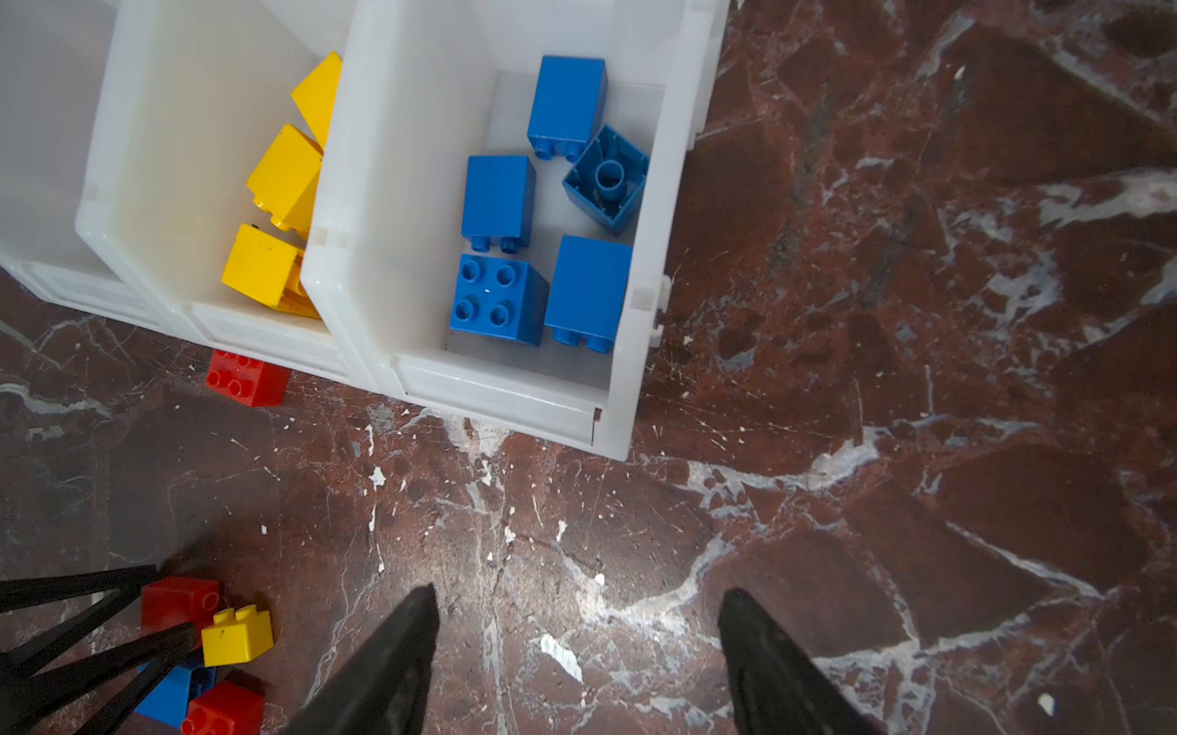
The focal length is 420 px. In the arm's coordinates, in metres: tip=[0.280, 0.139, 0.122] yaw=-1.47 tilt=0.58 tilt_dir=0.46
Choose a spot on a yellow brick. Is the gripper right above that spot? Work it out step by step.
Yellow brick: at (239, 636)
Going straight down, the gripper lands at: (621, 493)
Gap right in the picture ≈ -0.213 m
Gap up in the picture ≈ -0.078 m
Picture right, in the arm's axes = (cos(yaw), sin(yaw)) = (cos(-1.47), sin(-1.47)) = (0.101, -0.995)
Picture up, in the arm's axes = (-sin(yaw), cos(yaw)) = (0.995, 0.101)
Move = gap right × picture right + gap up × picture up = -0.213 × (0.101, -0.995) + (-0.078) × (0.995, 0.101) = (-0.099, 0.204) m
New position = tip + move = (0.280, 0.139) + (-0.099, 0.204) = (0.181, 0.343) m
Length of the move = √((-0.099)² + 0.204²) = 0.227 m
Lined up (within 0.02 m)? 0.227 ≥ 0.02, so no
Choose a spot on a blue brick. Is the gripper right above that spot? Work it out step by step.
Blue brick: at (574, 80)
Going straight down, the gripper lands at: (621, 493)
Gap right in the picture ≈ -0.017 m
Gap up in the picture ≈ 0.188 m
Picture right, in the arm's axes = (cos(yaw), sin(yaw)) = (cos(-1.47), sin(-1.47)) = (0.101, -0.995)
Picture up, in the arm's axes = (-sin(yaw), cos(yaw)) = (0.995, 0.101)
Move = gap right × picture right + gap up × picture up = -0.017 × (0.101, -0.995) + 0.188 × (0.995, 0.101) = (0.185, 0.036) m
New position = tip + move = (0.280, 0.139) + (0.185, 0.036) = (0.465, 0.175) m
Length of the move = √(0.185² + 0.036²) = 0.188 m
Lined up (within 0.02 m)? 0.188 ≥ 0.02, so no
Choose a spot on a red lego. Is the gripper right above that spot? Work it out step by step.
Red lego: at (243, 378)
Going straight down, the gripper lands at: (621, 493)
Gap right in the picture ≈ -0.210 m
Gap up in the picture ≈ 0.056 m
Picture right, in the arm's axes = (cos(yaw), sin(yaw)) = (cos(-1.47), sin(-1.47)) = (0.101, -0.995)
Picture up, in the arm's axes = (-sin(yaw), cos(yaw)) = (0.995, 0.101)
Move = gap right × picture right + gap up × picture up = -0.210 × (0.101, -0.995) + 0.056 × (0.995, 0.101) = (0.035, 0.215) m
New position = tip + move = (0.280, 0.139) + (0.035, 0.215) = (0.315, 0.354) m
Length of the move = √(0.035² + 0.215²) = 0.218 m
Lined up (within 0.02 m)? 0.218 ≥ 0.02, so no
